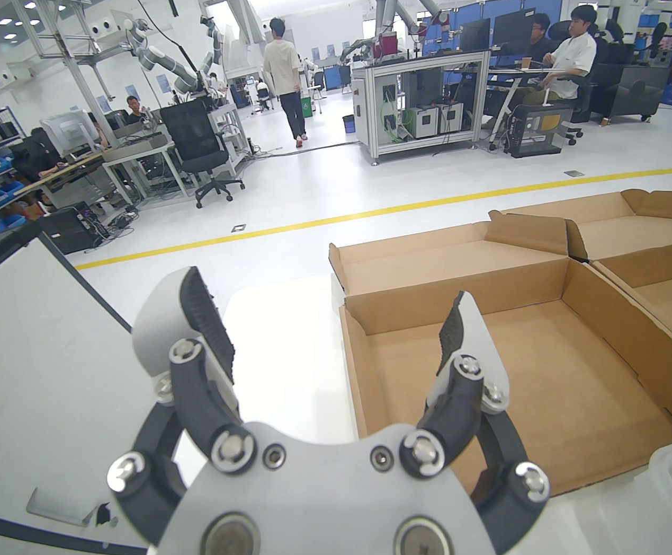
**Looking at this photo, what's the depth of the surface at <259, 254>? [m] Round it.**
1.9 meters

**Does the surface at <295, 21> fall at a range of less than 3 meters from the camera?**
No

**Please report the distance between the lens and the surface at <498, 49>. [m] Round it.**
2.3 meters

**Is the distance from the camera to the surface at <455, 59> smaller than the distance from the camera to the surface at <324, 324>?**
No

